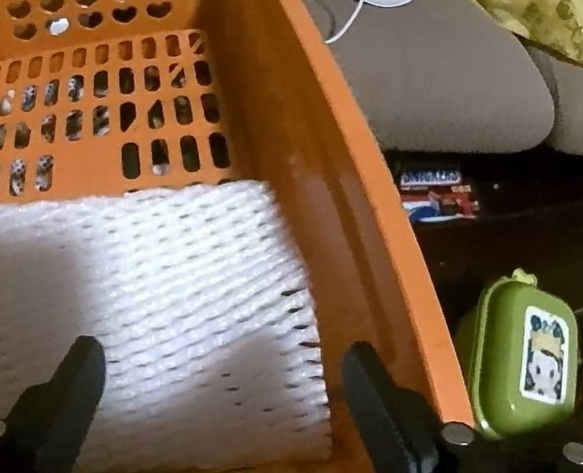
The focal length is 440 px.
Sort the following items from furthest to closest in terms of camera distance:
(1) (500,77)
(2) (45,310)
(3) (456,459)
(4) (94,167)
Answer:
(1) (500,77) > (4) (94,167) > (2) (45,310) > (3) (456,459)

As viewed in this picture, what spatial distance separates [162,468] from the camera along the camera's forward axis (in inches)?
5.83

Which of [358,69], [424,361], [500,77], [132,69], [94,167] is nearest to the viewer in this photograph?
[424,361]

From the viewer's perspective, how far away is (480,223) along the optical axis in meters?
0.905

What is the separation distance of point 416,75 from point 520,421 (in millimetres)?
469

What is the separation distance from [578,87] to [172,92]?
691mm

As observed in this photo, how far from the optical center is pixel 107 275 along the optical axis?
0.535 ft

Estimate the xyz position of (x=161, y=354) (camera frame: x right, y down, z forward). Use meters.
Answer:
(-0.049, 0.045, 0.158)

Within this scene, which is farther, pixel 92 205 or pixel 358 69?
pixel 358 69

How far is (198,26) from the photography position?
0.970 ft

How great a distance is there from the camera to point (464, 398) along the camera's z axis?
0.391 ft

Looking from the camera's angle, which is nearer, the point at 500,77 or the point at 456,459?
the point at 456,459

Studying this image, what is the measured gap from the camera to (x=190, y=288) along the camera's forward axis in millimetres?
171

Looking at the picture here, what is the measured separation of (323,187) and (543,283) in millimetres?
911

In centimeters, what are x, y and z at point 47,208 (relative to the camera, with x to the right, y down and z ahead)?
(-10.1, -1.2, 16.2)

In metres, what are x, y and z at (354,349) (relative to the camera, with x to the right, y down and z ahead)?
(0.016, 0.028, 0.107)

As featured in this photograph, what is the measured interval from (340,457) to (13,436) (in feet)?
0.401

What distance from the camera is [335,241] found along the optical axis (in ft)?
0.542

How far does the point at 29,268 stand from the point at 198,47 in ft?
0.655

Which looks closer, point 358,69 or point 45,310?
point 45,310

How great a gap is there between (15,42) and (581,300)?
45.14 inches

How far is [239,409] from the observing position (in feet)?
0.512

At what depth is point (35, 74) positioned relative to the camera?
0.260 metres
